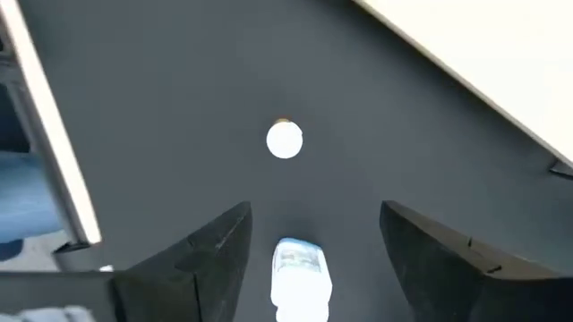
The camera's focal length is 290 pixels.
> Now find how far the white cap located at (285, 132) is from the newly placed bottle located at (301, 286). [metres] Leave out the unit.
0.13
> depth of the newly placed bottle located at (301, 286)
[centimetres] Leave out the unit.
24
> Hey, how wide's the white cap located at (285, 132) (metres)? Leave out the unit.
0.03
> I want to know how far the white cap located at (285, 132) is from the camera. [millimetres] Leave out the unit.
217
